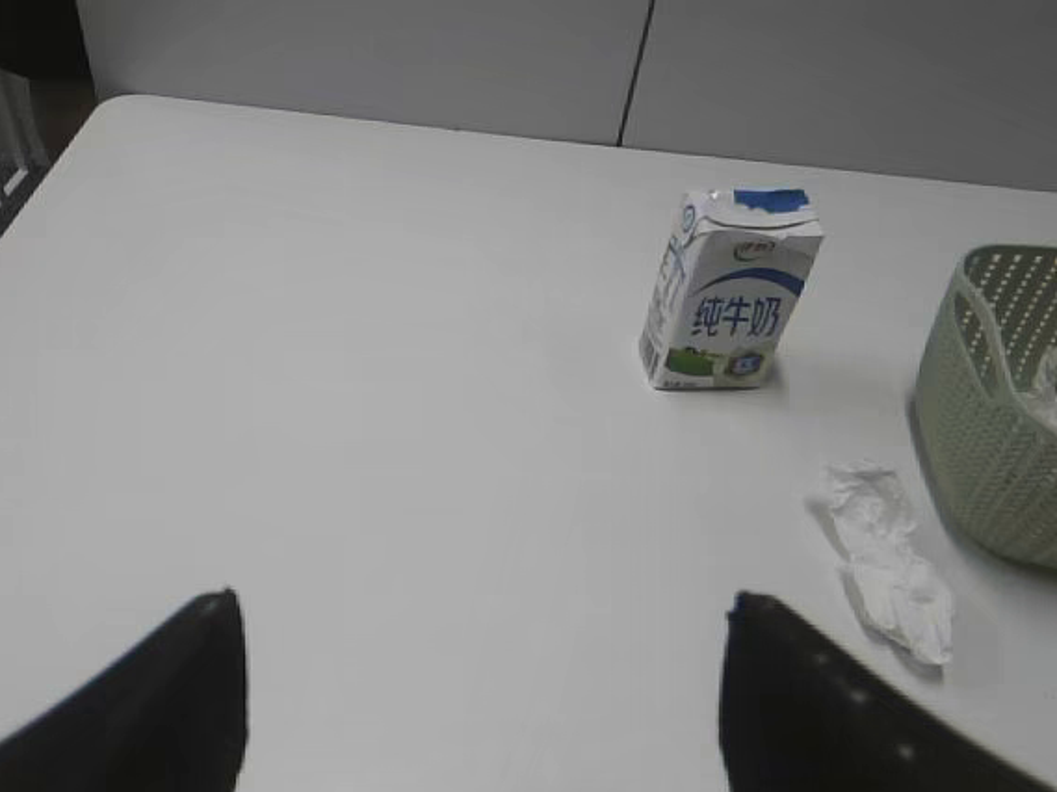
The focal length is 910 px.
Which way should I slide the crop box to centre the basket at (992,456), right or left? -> Right.
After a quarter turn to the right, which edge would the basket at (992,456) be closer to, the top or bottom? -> Bottom.
